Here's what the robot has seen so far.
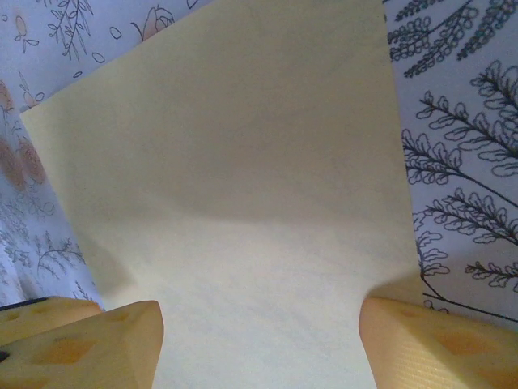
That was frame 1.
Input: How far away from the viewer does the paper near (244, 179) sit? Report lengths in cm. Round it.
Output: Around 10 cm
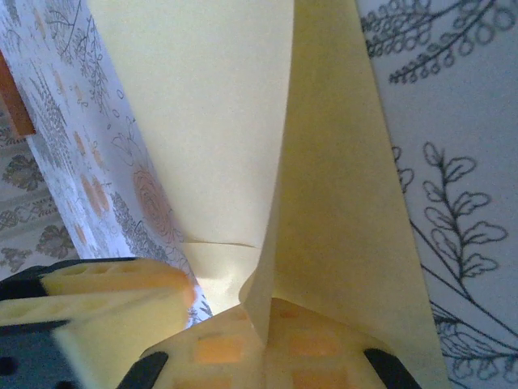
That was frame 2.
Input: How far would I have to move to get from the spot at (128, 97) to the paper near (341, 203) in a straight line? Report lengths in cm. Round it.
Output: Around 10 cm
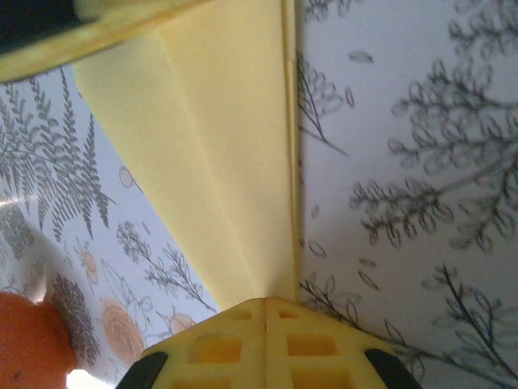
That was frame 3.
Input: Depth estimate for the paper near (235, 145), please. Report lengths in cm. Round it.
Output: Around 8 cm
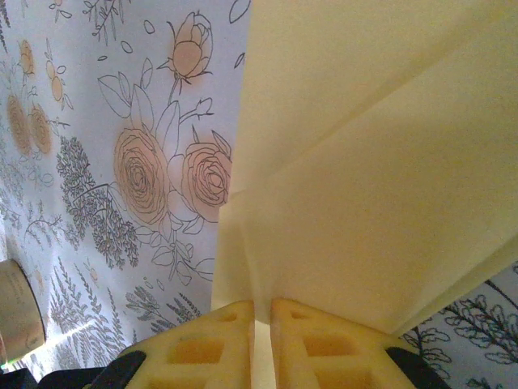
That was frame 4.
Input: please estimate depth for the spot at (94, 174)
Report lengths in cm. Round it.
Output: Around 15 cm
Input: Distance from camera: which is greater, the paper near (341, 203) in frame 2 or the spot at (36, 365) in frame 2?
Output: The spot at (36, 365) in frame 2
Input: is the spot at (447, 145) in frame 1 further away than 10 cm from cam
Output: No
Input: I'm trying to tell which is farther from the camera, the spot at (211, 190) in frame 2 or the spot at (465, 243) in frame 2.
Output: The spot at (211, 190) in frame 2
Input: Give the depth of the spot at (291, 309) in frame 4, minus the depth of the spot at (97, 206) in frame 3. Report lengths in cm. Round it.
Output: -6 cm
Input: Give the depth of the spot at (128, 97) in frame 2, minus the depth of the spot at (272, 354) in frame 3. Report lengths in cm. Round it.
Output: 7 cm
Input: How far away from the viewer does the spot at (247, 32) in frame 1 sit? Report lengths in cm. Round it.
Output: Around 8 cm
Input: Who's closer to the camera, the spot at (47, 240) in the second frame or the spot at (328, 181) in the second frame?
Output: The spot at (328, 181) in the second frame
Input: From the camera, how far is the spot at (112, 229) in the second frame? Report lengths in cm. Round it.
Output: Around 25 cm
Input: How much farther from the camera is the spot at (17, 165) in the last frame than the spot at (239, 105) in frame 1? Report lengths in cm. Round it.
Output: 14 cm
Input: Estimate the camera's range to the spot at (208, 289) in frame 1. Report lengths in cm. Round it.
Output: Around 13 cm
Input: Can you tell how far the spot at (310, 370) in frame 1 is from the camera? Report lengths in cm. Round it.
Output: Around 12 cm
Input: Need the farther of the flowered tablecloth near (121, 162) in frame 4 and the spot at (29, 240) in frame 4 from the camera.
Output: The spot at (29, 240) in frame 4
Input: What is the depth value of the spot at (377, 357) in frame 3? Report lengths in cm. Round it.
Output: Around 6 cm
